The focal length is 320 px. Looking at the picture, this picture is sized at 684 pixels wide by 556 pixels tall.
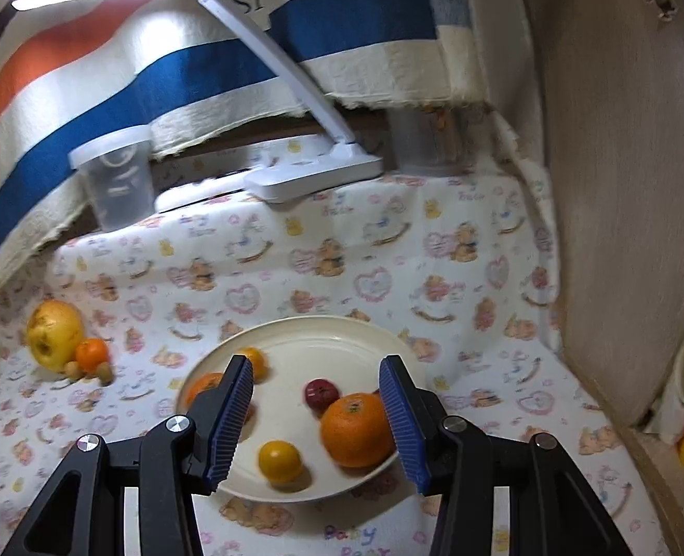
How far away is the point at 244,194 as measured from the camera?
317mm

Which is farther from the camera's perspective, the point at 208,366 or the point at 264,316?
the point at 264,316

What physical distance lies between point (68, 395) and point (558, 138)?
1.922 feet

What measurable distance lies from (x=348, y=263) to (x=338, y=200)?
0.061 metres

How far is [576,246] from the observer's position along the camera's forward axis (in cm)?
24.2

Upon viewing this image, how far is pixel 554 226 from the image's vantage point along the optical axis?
0.255 m

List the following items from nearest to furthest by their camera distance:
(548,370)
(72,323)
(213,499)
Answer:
(213,499), (548,370), (72,323)

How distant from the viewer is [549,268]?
0.897ft

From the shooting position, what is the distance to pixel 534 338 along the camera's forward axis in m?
0.300

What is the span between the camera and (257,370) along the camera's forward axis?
271mm

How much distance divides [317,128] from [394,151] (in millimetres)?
111

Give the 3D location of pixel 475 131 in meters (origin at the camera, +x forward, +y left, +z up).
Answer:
(0.317, -0.156, 0.167)

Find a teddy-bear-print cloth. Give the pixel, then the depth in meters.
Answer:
(370,262), 0.306 meters

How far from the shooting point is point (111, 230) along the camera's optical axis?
0.956 ft

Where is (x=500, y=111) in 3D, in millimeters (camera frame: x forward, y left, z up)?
(282, -175, 178)

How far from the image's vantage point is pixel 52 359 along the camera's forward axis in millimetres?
253

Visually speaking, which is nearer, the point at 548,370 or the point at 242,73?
the point at 548,370

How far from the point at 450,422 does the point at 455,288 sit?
22.9cm
